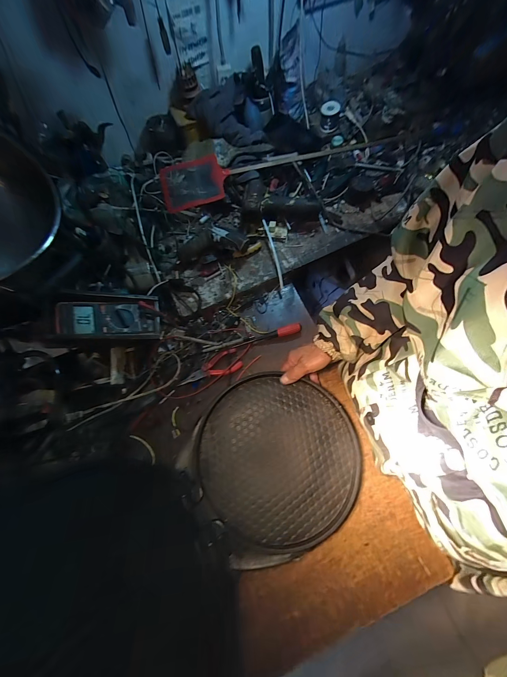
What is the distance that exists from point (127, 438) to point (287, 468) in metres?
0.325

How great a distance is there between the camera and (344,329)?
1.466 ft

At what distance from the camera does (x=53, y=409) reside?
1.448ft

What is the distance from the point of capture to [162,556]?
1.254ft

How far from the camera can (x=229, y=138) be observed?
71.5 centimetres

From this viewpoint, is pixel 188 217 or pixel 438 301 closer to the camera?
pixel 438 301

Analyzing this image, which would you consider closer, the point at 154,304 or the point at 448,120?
the point at 154,304

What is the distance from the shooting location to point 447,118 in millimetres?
827

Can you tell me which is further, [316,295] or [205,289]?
[316,295]

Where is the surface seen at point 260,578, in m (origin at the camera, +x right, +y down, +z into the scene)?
(0.013, 0.414, 0.450)

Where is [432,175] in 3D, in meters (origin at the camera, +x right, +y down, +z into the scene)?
(0.485, -0.440, 0.706)

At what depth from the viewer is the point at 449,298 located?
24.2cm

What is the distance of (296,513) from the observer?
17.74 inches

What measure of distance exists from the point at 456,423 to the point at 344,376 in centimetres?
28.1

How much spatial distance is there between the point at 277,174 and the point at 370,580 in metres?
0.916

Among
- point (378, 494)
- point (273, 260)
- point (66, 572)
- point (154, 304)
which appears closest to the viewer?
point (66, 572)

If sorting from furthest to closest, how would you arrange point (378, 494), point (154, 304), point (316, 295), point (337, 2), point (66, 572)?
point (316, 295) → point (337, 2) → point (154, 304) → point (378, 494) → point (66, 572)

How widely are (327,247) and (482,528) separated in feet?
1.917

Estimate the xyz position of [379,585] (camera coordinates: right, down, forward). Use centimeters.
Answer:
(21.5, 42.0, 44.4)

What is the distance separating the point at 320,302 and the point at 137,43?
1.146 m

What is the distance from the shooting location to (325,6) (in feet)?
2.428

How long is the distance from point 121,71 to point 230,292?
62.9 cm

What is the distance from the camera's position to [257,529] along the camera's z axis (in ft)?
1.445
